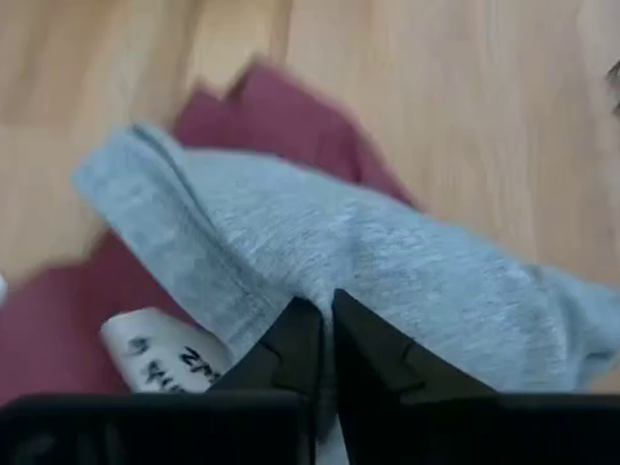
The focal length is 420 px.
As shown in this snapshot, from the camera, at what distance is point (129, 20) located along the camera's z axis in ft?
0.677

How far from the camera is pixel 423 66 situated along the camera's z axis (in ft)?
0.797

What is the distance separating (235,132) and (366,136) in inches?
2.66

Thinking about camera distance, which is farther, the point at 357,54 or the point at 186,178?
the point at 357,54

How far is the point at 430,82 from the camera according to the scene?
0.790 ft

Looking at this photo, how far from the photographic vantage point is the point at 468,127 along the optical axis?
0.236 meters

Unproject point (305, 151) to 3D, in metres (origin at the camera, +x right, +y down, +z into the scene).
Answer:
(-0.003, -0.039, 0.200)

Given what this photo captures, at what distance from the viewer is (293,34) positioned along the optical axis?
9.00 inches

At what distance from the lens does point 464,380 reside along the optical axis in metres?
0.063

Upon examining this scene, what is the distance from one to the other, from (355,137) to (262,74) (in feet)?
0.187

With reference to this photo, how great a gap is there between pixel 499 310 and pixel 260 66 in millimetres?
159

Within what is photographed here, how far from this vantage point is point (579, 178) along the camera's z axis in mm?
243

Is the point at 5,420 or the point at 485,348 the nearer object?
the point at 5,420

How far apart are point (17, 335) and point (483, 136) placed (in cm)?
24.2

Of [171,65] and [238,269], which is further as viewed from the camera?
[171,65]

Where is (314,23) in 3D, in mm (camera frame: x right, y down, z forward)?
(2, -117, 234)

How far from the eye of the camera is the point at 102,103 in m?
0.189

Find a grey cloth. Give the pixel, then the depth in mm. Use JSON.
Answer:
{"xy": [308, 287], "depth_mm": 102}
